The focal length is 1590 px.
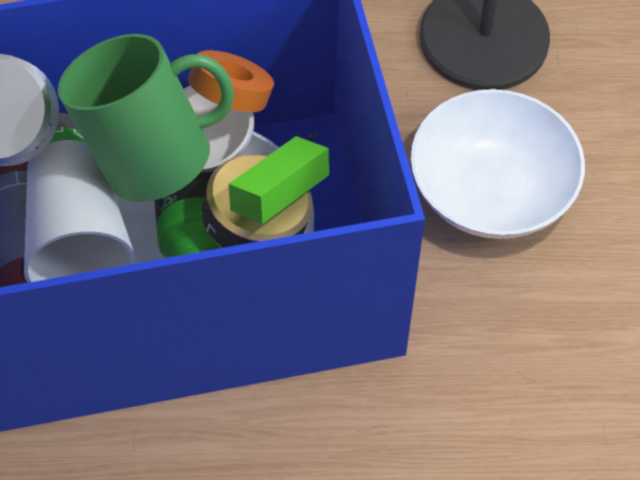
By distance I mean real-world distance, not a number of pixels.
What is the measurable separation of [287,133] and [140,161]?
28.1 cm

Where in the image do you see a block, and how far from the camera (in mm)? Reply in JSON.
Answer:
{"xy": [278, 179], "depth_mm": 1218}

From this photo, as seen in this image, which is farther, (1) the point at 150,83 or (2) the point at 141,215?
(2) the point at 141,215

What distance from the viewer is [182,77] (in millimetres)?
1370

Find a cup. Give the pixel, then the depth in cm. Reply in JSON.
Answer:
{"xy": [69, 210], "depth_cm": 119.8}

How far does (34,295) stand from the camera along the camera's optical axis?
1127 millimetres

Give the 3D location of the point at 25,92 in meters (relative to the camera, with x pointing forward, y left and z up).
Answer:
(1.221, 0.226, 0.113)

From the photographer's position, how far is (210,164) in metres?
1.314

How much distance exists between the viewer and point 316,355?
1.306 metres

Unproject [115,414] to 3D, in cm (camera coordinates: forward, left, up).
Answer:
(131.1, 16.9, -14.4)

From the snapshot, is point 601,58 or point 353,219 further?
point 601,58

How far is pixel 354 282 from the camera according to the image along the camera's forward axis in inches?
47.75

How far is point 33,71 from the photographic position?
1.223m

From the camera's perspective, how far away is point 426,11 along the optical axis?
1.516 metres

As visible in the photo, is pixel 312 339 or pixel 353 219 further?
pixel 353 219

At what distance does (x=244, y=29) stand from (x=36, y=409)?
35.7cm

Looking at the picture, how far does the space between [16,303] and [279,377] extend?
0.905 feet

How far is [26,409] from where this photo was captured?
4.189 ft

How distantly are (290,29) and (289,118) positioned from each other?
130 mm
